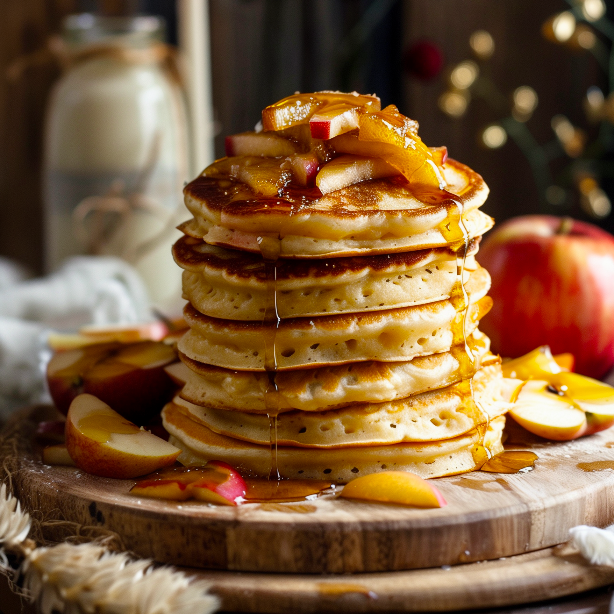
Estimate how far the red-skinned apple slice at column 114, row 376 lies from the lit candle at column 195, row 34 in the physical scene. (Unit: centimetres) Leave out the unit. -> 24.2
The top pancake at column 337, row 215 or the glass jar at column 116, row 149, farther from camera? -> glass jar
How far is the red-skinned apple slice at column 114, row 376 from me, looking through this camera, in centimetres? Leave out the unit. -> 50.1
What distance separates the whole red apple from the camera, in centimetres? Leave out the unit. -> 59.0
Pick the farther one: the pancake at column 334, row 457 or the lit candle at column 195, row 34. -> lit candle
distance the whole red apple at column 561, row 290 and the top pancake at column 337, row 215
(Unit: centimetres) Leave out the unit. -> 19.0
